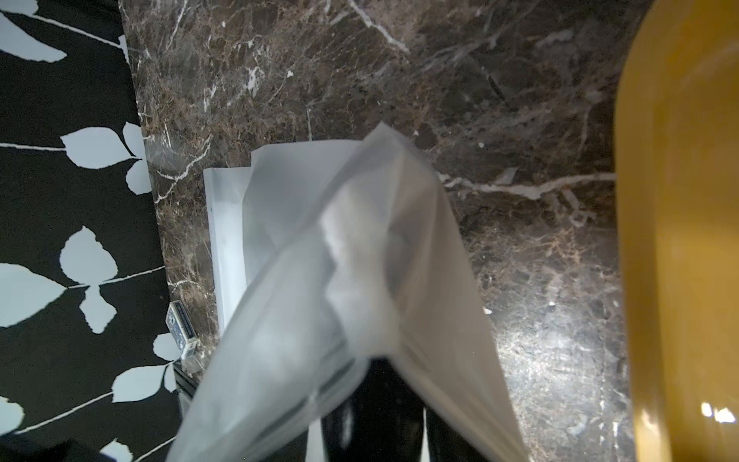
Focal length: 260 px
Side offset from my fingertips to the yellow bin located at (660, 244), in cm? Close to 8.5 cm to the right.
